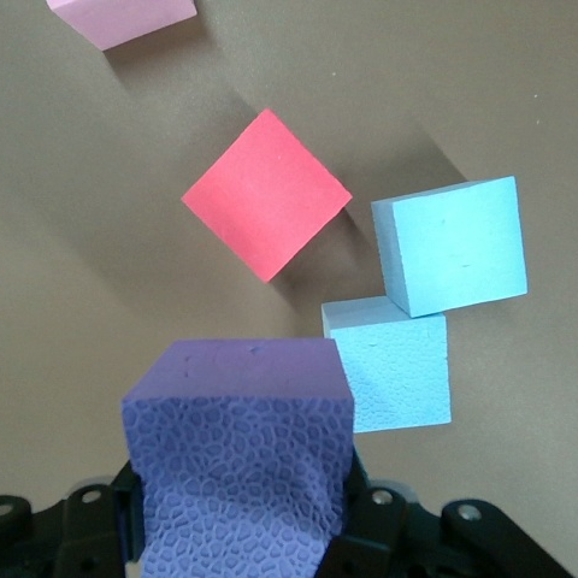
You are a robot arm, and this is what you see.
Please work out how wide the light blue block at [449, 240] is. 7.3 cm
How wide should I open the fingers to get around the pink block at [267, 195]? 5.9 cm
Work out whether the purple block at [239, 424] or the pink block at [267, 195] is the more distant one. the pink block
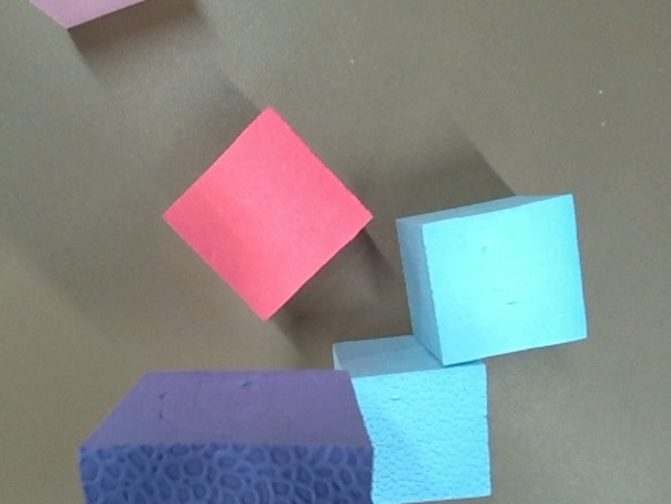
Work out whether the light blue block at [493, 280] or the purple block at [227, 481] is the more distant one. the light blue block
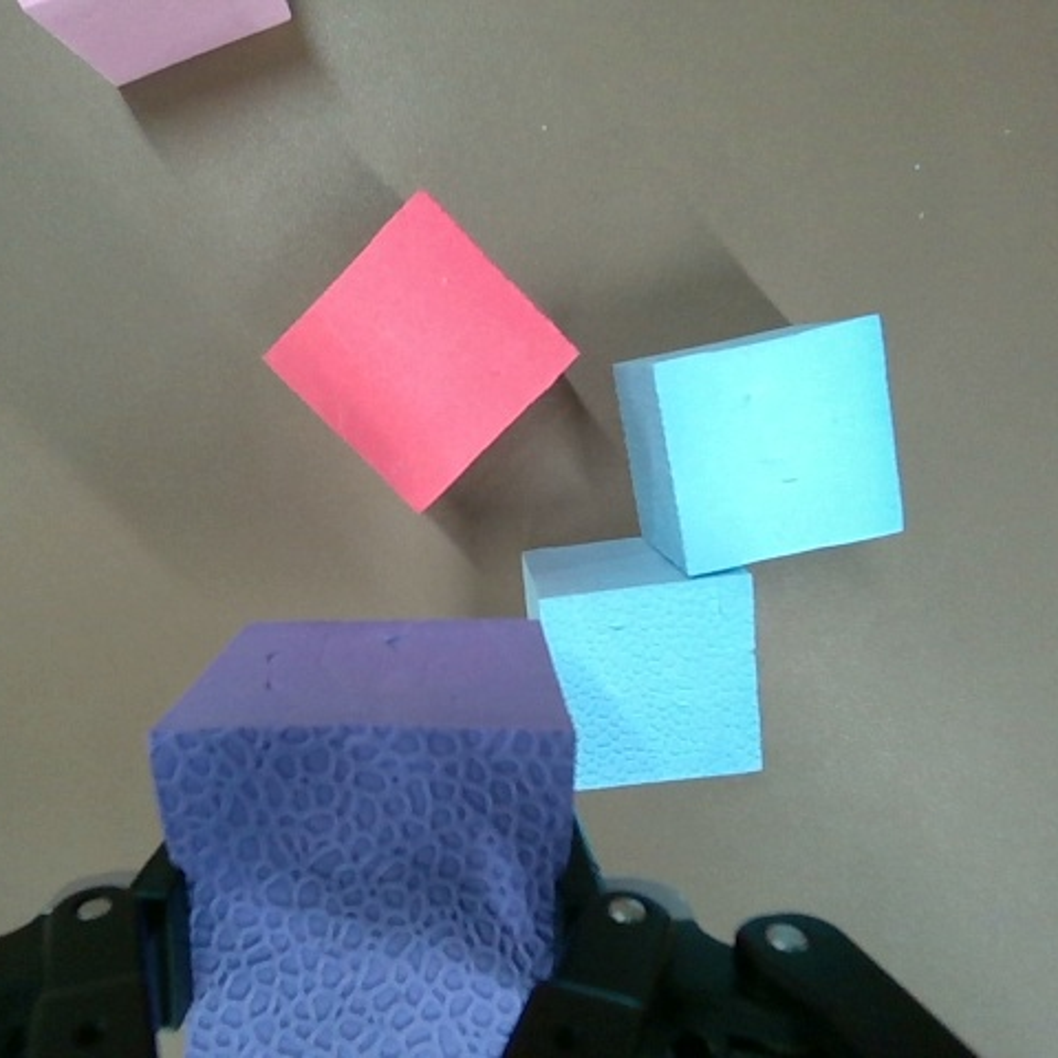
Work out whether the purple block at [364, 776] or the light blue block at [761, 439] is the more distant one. the light blue block
